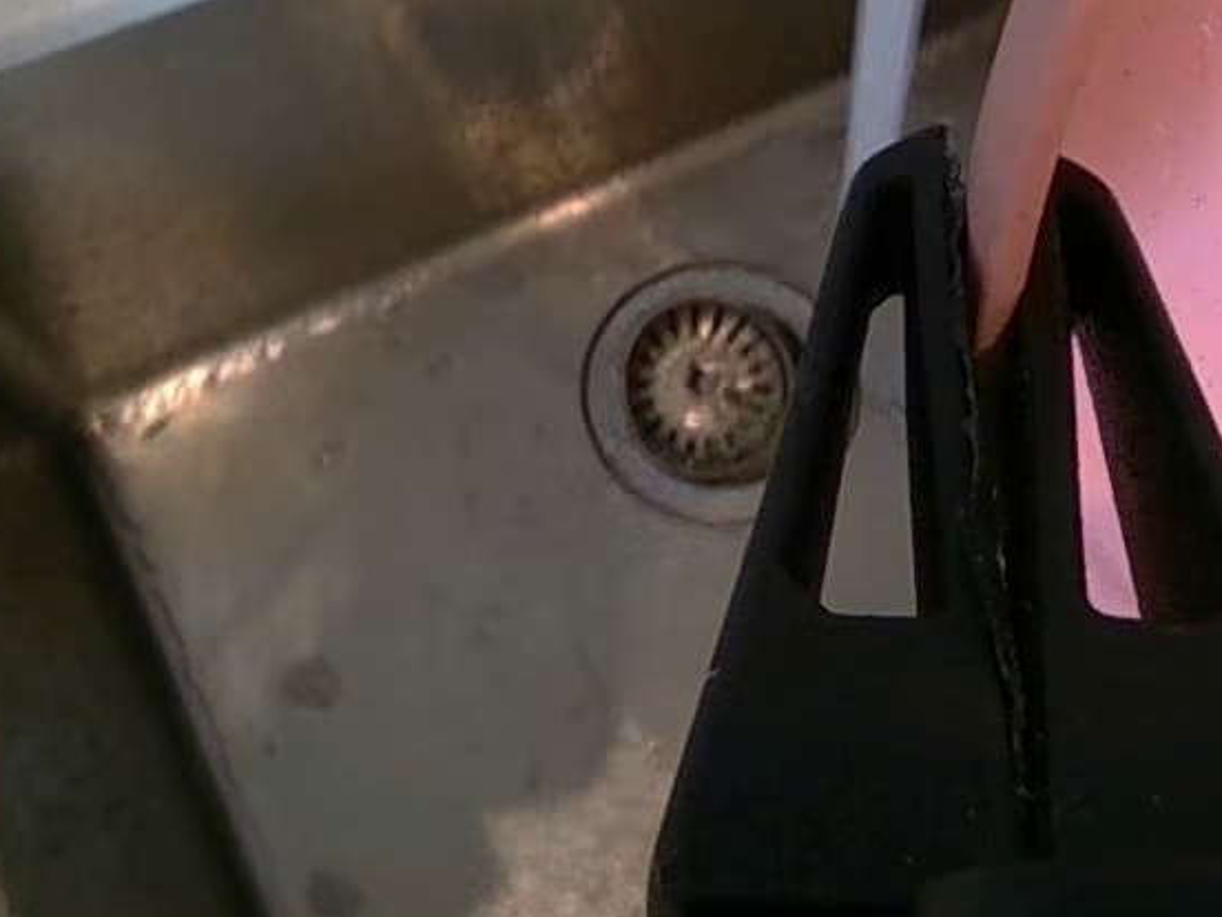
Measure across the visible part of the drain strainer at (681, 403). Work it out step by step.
Physical span ≈ 11.4 cm
Edge pixels: (653, 500), (722, 265)
Span in the image = √((722 - 653)² + (500 - 265)²) = 245 px
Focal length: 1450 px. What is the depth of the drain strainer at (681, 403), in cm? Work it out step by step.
Depth = focal length · physical span / span in the image = 1450 · 11.4 / 245 = 67.5 cm
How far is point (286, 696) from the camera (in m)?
0.57
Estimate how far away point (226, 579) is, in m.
0.59
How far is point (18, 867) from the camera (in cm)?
33.2
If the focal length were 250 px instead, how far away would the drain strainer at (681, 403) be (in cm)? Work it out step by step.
Depth = focal length · physical span / span in the image = 250 · 11.4 / 245 = 11.6 cm
